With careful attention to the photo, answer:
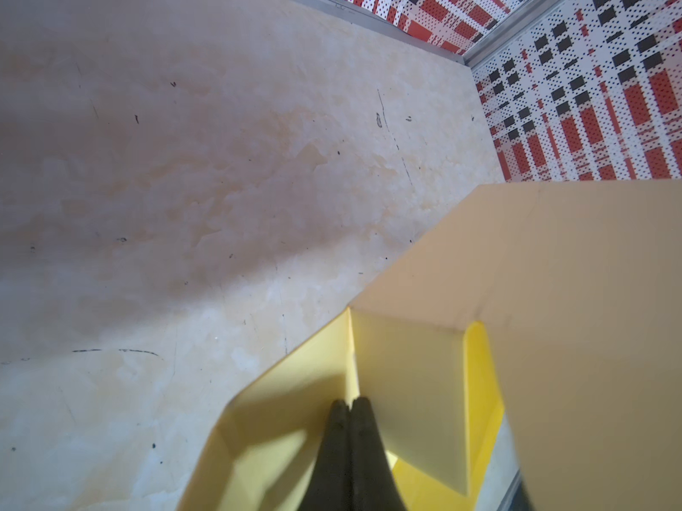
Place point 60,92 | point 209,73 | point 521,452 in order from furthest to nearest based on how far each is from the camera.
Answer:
1. point 209,73
2. point 60,92
3. point 521,452

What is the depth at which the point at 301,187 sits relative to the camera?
0.32 metres

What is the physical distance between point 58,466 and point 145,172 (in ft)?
0.62

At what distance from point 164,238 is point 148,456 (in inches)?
5.75

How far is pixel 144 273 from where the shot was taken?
22.3cm

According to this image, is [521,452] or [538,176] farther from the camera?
[538,176]

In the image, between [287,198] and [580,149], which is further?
[580,149]

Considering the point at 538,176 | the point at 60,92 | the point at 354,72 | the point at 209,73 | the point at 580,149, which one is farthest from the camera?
the point at 538,176

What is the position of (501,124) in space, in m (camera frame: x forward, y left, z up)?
(0.685, -0.392, 0.299)

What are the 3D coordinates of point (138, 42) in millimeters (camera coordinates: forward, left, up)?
(252, 174, 171)

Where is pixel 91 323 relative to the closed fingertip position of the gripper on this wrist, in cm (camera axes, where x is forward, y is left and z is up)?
(10.6, 17.1, 0.7)

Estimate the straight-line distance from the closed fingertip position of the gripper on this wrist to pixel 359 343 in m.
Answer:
0.02

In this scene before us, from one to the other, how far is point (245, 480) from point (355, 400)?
35 millimetres

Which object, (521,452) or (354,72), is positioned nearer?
(521,452)

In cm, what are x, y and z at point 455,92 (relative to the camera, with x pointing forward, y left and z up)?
(58.2, -23.6, 31.4)

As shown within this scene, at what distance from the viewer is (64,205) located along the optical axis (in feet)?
0.67

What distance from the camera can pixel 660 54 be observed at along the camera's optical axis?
0.48 metres

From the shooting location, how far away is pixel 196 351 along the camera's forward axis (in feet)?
0.77

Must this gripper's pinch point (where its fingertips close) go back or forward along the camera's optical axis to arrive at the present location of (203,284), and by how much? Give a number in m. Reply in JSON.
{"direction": "forward", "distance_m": 0.150}

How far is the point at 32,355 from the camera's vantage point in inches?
7.20

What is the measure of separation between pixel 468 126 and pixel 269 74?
0.44 m

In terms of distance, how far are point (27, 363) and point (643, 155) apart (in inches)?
33.86

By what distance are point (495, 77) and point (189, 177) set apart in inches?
28.93

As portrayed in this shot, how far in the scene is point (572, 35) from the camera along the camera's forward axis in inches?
21.88

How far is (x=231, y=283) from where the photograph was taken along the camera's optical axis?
0.847 ft

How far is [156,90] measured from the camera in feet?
0.83

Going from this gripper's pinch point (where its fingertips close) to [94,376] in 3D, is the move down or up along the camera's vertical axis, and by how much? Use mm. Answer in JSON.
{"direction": "down", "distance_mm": 25}
